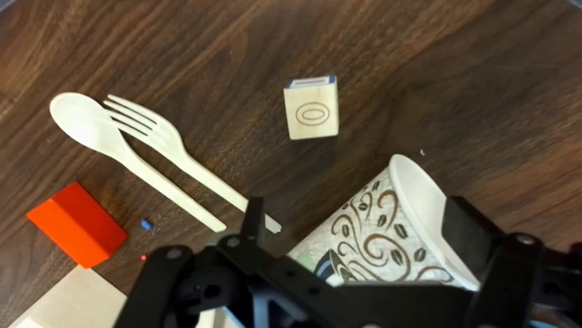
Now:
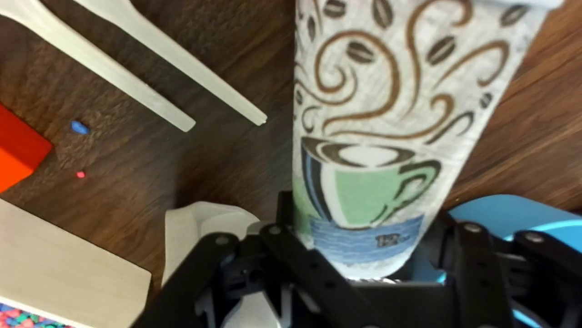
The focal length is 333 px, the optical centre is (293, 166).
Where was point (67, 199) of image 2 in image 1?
[132, 274]
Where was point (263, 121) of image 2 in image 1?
[279, 230]
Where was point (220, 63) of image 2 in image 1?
[244, 186]
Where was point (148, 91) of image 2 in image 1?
[193, 204]
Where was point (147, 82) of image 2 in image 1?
[193, 197]
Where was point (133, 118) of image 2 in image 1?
[182, 220]
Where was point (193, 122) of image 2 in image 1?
[224, 226]
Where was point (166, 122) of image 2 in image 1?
[204, 225]
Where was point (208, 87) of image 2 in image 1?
[235, 204]
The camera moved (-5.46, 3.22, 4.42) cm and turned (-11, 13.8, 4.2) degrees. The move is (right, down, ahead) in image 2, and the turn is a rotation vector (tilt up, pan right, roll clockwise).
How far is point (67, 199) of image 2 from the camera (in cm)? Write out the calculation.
Match in image 1: (132, 274)
Lens distortion: small
With the camera's turn undone = (132, 274) rotated by (11, -13.8, -4.2) degrees = (37, 233)
Disparity in y = 233 - 199 = 34 px
Pixels from centre = 233 - 166 = 67 px
Depth = (focal length * move down - pixels from centre * move ahead) / disparity = (333 * 3.22 - 67 * 4.42) / 34 = (1072.26 - 296.14) / 34 = 776.12 / 34 = 22.8 cm
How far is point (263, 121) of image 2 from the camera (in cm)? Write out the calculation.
Match in image 1: (279, 230)
Lens distortion: small
With the camera's turn undone = (279, 230) rotated by (11, -13.8, -4.2) degrees = (200, 170)
Disparity in x = 200 - 263 = -63 px
Pixels from centre = 200 - 293 = -93 px
Depth = (focal length * move right - pixels from centre * move ahead) / disparity = (333 * (-5.46) - (-93) * 4.42) / (-63) = (-1818.18 - (-411.06)) / (-63) = -1407.12 / (-63) = 22.3 cm
